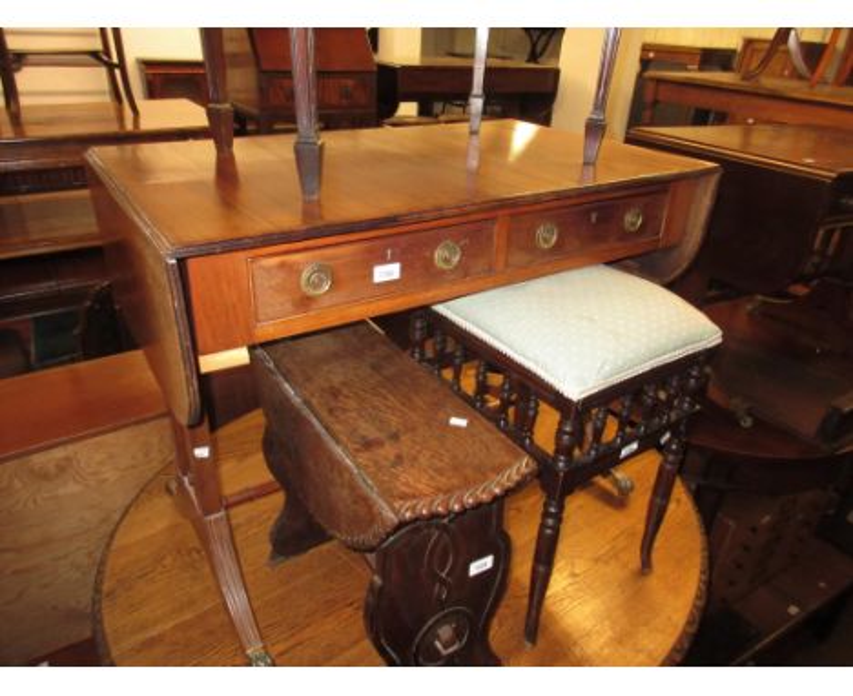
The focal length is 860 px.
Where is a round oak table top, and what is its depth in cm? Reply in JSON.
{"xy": [336, 582], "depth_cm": 156.7}
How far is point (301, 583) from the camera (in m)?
1.558
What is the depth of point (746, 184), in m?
1.766
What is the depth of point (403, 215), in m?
1.147
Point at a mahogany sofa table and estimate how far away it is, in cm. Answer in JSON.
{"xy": [356, 246], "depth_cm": 115.2}
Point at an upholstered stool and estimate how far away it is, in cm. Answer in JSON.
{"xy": [580, 376], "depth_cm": 124.6}
